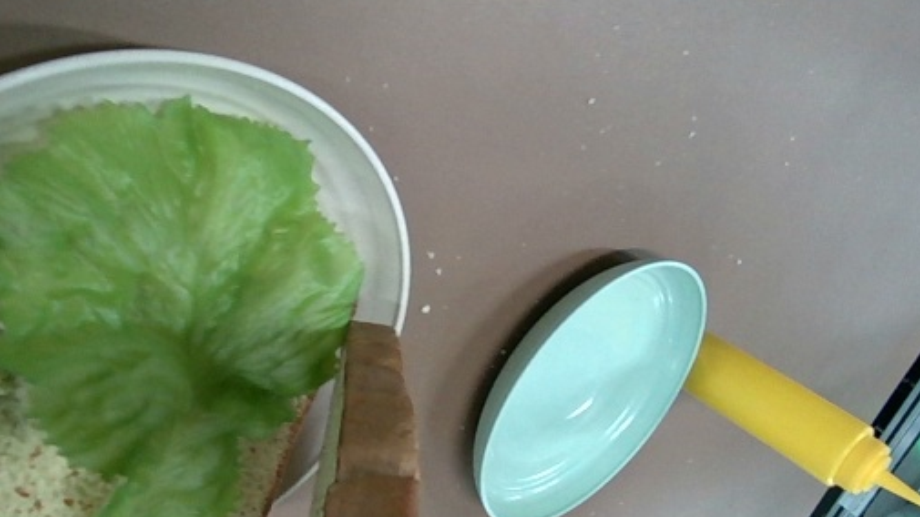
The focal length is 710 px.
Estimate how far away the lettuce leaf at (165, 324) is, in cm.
21.8
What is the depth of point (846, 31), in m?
0.458
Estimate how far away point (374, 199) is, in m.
0.261
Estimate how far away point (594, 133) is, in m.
0.354
